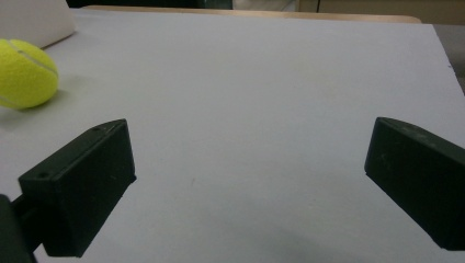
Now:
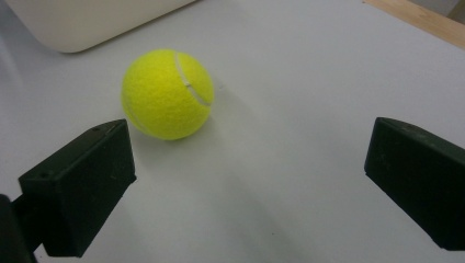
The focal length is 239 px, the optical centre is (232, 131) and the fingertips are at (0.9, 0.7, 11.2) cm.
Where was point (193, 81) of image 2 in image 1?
[24, 49]
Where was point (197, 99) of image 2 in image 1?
[32, 60]
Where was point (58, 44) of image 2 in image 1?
out of view
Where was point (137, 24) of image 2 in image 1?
out of view
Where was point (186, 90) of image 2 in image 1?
[19, 54]
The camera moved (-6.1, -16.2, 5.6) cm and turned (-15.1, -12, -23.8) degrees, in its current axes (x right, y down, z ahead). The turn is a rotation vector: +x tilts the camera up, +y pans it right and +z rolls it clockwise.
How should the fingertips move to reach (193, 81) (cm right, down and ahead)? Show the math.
Same point in image 1: (24, 49)
Lens distortion: small
Without the rotation = (24, 49) rotated by (15.1, 12, 23.8) degrees = (134, -85)
Disparity in y = -85 - 81 = -166 px
Pixels from centre = -85 - 131 = -216 px
Depth = (focal length * move down - pixels from centre * move ahead) / disparity = (239 * (-16.2) - (-216) * 5.6) / (-166) = (-3871.8 - (-1209.6)) / (-166) = -2662.2 / (-166) = 16.0 cm
Right of the camera = (x - centre x) * depth / focal length = (193 - 232) * 16.0 / 239 = -2.6 cm
Down from the camera = (y - centre y) * depth / focal length = (81 - 131) * 16.0 / 239 = -3.3 cm
From the fingertips = (right, down, depth) - fingertips = (-2.6, -3.3, 16.0) - (0.9, 0.7, 11.2) = (-3.5, -4.0, 4.8) cm
Between the fingers? no
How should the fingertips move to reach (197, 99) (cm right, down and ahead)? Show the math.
Same point in image 1: (32, 60)
Lens distortion: small
Without the rotation = (32, 60) rotated by (15.1, 12, 23.8) degrees = (138, -70)
Disparity in y = -70 - 99 = -169 px
Pixels from centre = -70 - 131 = -201 px
Depth = (focal length * move down - pixels from centre * move ahead) / disparity = (239 * (-16.2) - (-201) * 5.6) / (-169) = (-3871.8 - (-1125.6)) / (-169) = -2746.2 / (-169) = 16.2 cm
Right of the camera = (x - centre x) * depth / focal length = (197 - 232) * 16.2 / 239 = -2.4 cm
Down from the camera = (y - centre y) * depth / focal length = (99 - 131) * 16.2 / 239 = -2.2 cm
From the fingertips = (right, down, depth) - fingertips = (-2.4, -2.2, 16.2) - (0.9, 0.7, 11.2) = (-3.3, -2.9, 5.0) cm
Between the fingers? no
